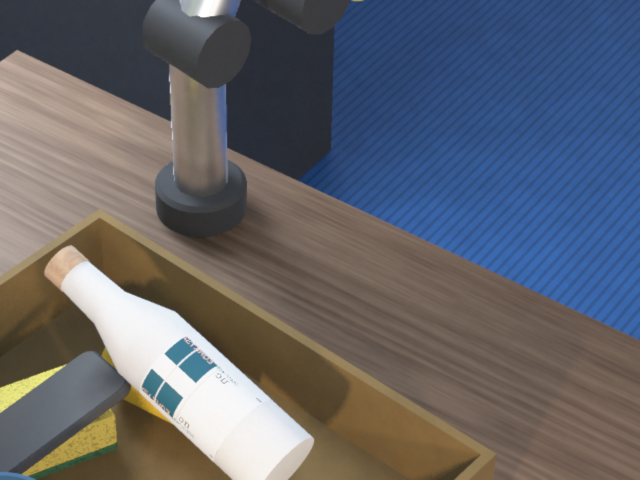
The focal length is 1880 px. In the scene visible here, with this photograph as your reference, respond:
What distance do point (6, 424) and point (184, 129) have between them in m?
0.311

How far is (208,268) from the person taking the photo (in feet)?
5.208

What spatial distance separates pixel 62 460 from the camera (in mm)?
1406

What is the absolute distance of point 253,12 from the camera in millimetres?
2675

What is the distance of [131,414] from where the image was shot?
1.456 metres

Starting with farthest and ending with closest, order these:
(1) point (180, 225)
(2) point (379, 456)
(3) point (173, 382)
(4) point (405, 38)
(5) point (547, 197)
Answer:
(4) point (405, 38) > (5) point (547, 197) > (1) point (180, 225) > (2) point (379, 456) > (3) point (173, 382)

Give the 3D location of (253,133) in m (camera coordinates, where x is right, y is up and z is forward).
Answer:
(-0.099, 0.159, 2.818)

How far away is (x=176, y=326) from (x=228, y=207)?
27.4 cm

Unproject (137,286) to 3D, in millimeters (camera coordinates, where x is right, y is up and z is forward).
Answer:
(-149, -38, 1535)

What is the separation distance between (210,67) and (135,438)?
11.81 inches

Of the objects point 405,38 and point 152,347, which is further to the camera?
point 405,38

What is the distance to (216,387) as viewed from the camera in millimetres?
1318

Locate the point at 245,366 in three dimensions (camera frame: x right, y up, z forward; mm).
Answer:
(-59, -100, 1486)

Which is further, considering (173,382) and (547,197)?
(547,197)

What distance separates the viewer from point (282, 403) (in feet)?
4.817

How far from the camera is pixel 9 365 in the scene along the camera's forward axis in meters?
1.494

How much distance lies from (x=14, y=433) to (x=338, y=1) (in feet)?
1.498

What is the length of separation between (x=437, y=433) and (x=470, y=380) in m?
0.143

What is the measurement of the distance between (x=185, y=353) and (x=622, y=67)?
2055 mm

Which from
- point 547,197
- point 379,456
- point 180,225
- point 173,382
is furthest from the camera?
point 547,197

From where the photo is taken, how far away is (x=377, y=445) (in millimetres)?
1418

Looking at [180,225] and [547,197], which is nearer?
[180,225]

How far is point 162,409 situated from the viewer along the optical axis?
1.335 meters
